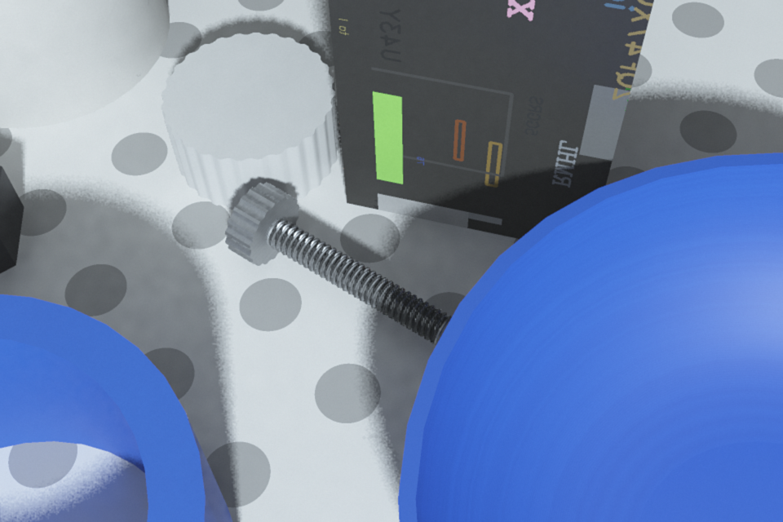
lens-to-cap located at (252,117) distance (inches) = 9.8
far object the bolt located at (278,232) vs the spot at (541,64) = bolt located at (278,232)
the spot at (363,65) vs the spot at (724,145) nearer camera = spot at (363,65)
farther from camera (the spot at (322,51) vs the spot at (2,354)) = spot at (322,51)
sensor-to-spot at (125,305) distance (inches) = 9.6
